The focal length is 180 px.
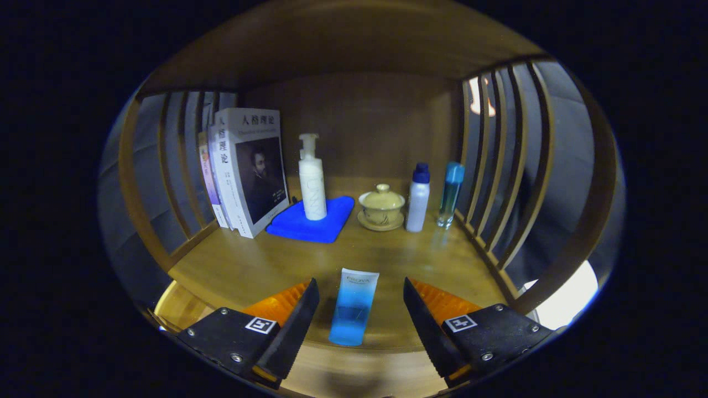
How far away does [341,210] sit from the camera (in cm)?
35.3

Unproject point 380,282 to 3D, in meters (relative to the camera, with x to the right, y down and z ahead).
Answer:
(0.028, 0.109, 0.208)

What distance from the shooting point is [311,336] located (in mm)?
130

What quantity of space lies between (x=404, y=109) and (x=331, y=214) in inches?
11.30

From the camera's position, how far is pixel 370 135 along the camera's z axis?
1.140ft

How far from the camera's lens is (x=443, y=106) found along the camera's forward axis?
0.298 m

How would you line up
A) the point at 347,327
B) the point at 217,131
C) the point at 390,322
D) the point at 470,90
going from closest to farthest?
the point at 347,327, the point at 390,322, the point at 217,131, the point at 470,90

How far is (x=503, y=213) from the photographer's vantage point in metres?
0.194

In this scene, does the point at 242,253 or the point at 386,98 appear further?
the point at 386,98

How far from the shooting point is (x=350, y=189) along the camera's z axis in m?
0.410

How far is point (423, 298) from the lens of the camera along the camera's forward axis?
107 mm

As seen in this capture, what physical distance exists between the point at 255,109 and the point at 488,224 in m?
0.467

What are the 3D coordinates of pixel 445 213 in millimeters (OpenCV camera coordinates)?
(167, 16, 319)

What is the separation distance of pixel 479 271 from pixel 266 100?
564 mm

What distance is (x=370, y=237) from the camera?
0.984 feet

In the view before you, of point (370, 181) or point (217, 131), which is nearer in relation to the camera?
point (217, 131)

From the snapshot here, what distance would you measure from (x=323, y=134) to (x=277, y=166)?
0.126m

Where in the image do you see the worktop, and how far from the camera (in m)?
(232, 265), 0.216 m
